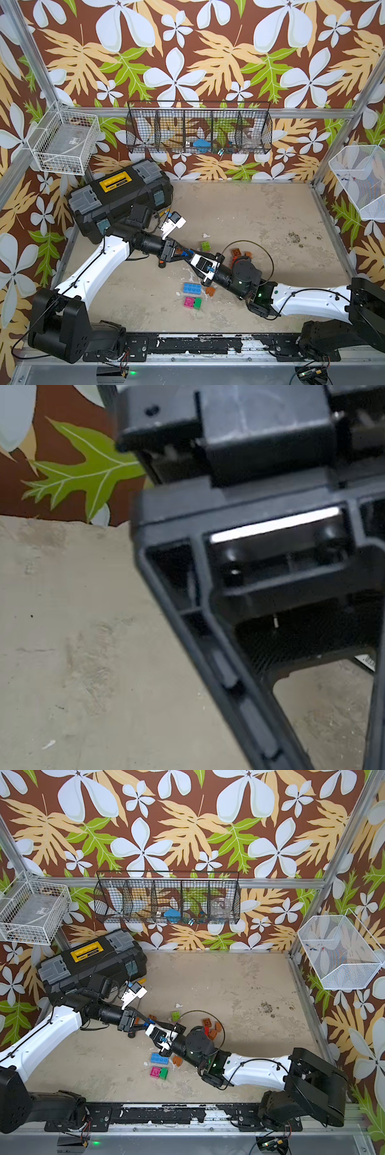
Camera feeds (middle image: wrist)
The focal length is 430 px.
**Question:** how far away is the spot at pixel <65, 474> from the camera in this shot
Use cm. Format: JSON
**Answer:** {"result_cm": 60.5}

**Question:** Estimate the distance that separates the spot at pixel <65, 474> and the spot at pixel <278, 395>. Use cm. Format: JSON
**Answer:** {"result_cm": 54.1}

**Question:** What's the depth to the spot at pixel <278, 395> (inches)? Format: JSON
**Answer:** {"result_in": 3.7}

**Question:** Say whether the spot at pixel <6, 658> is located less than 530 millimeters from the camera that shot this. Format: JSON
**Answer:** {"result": true}

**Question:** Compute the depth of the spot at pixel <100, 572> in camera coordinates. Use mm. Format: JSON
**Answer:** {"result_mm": 519}

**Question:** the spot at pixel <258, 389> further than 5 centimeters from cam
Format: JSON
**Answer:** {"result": true}

